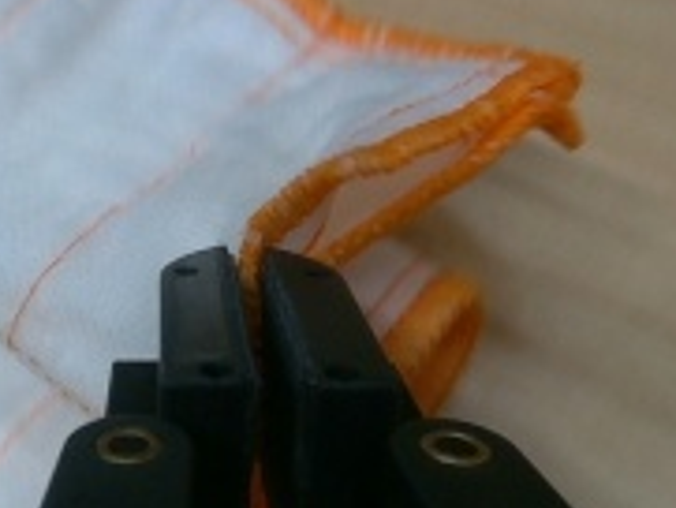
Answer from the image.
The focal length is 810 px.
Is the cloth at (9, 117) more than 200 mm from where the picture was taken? no
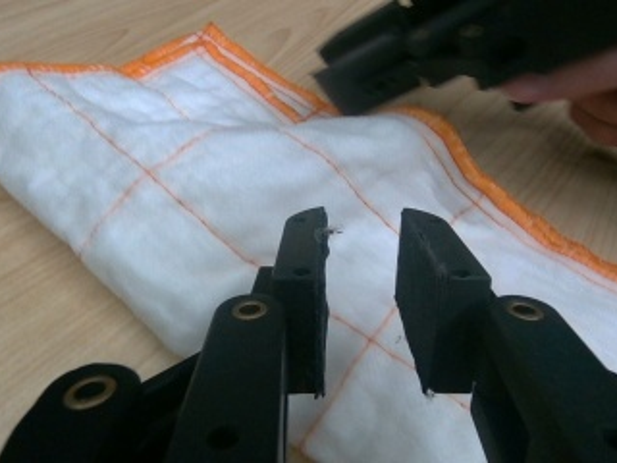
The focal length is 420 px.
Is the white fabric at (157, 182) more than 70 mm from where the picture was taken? yes
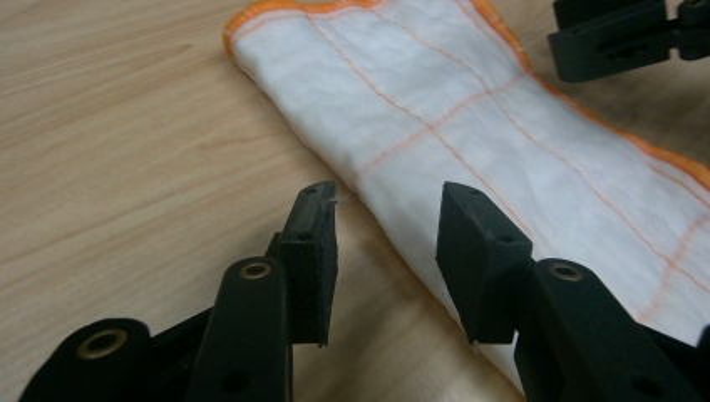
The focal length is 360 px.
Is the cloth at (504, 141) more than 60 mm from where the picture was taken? yes
